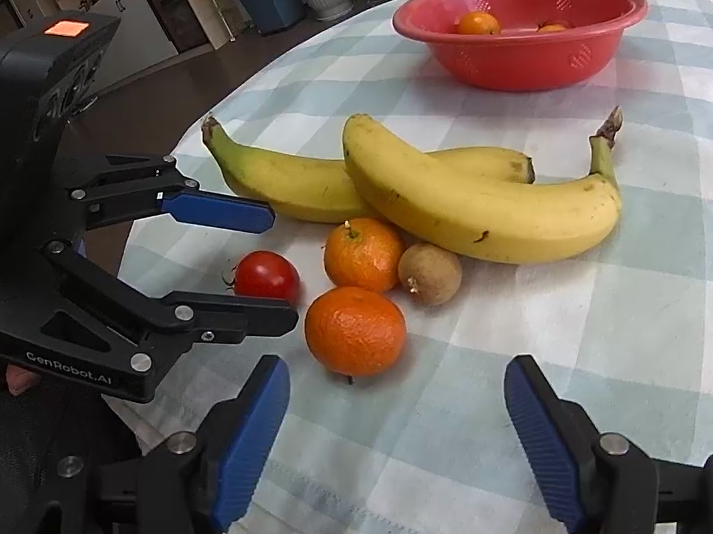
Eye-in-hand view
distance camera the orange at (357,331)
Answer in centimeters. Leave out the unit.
14.7
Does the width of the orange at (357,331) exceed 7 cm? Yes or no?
No.
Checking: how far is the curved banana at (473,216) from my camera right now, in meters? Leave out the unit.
0.153
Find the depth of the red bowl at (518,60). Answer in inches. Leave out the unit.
8.9
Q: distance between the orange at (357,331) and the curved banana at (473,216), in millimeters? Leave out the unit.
61
